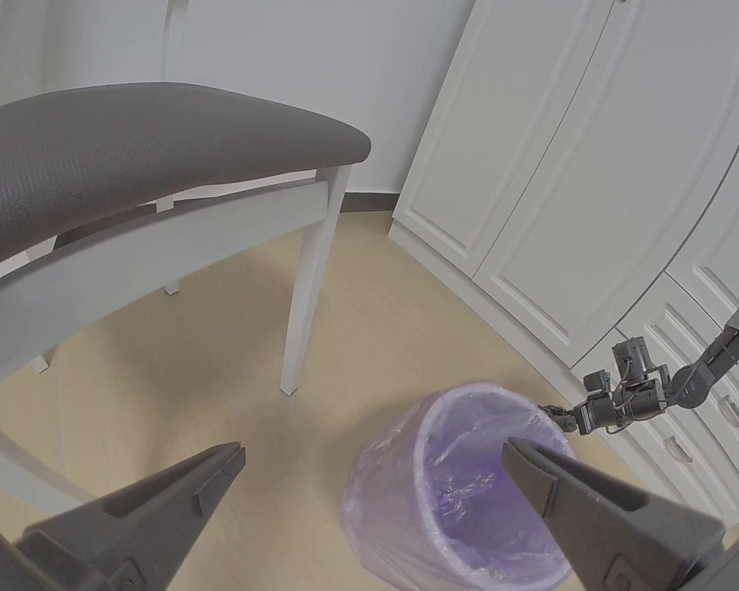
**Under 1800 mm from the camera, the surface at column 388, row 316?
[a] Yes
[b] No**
[a]

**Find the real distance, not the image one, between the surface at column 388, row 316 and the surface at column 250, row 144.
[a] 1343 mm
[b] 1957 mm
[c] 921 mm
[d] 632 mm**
[d]

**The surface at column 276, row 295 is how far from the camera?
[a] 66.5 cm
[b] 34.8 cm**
[a]

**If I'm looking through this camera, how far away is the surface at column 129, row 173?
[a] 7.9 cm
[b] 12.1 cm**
[a]

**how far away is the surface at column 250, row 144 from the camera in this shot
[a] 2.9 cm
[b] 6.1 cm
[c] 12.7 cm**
[c]

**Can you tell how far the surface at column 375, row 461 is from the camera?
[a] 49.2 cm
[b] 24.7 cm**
[b]

